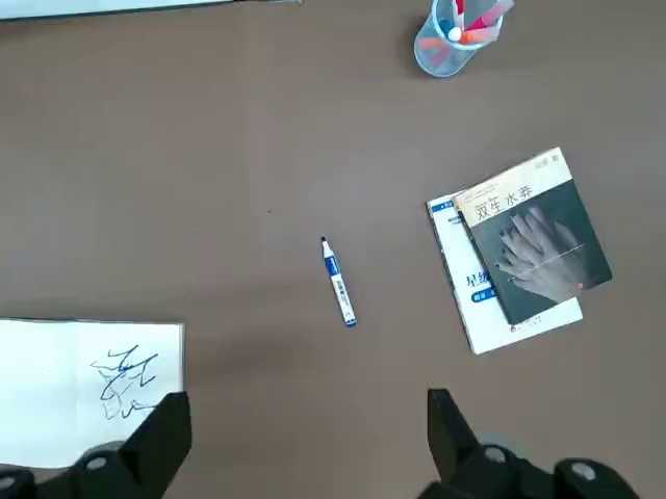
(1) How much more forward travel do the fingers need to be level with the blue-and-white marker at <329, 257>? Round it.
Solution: About 17 inches
